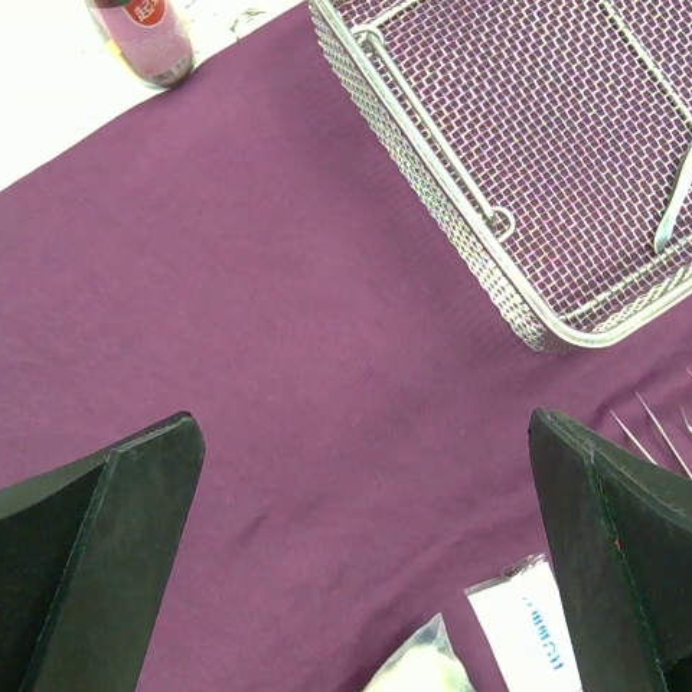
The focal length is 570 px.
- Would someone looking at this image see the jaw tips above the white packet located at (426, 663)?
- yep
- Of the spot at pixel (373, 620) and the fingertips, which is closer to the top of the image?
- the fingertips
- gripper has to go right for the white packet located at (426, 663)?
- yep
